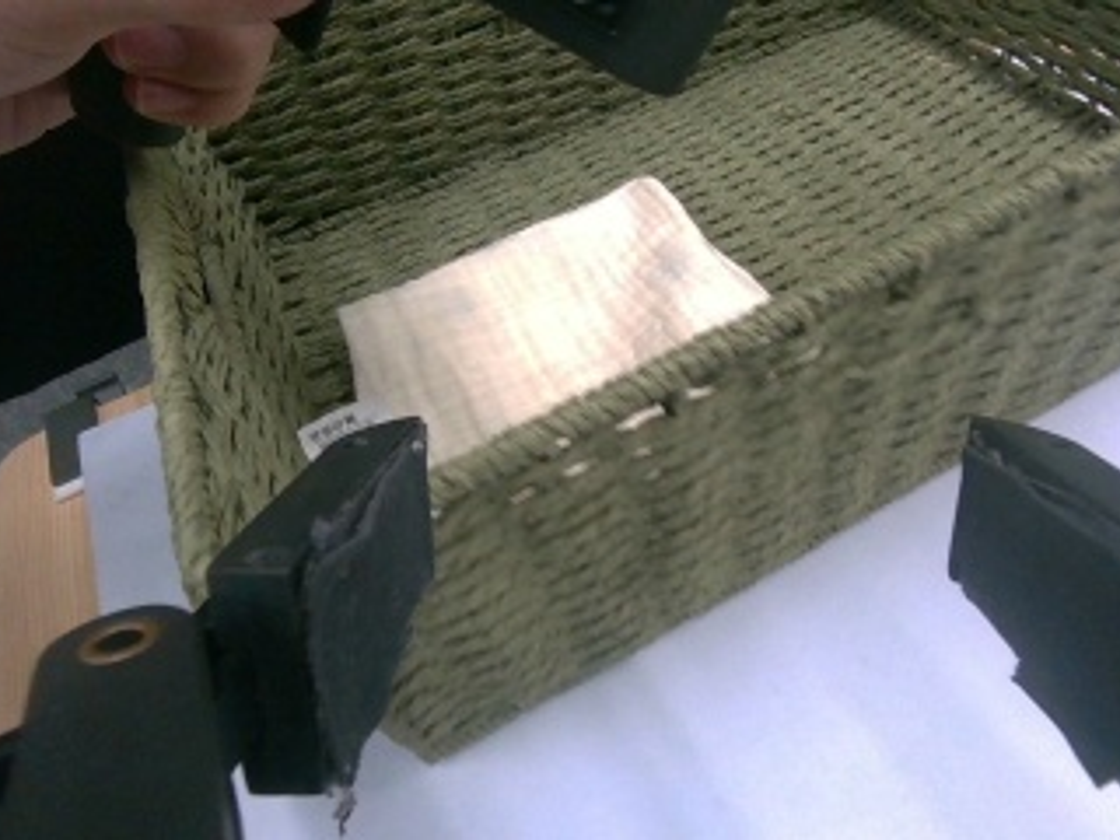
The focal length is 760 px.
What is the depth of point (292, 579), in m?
0.065
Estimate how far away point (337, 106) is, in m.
0.327
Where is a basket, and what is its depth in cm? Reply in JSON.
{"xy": [1009, 218], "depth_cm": 15.4}
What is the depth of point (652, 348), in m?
0.264
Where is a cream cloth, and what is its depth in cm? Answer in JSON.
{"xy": [498, 337], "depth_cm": 27.5}
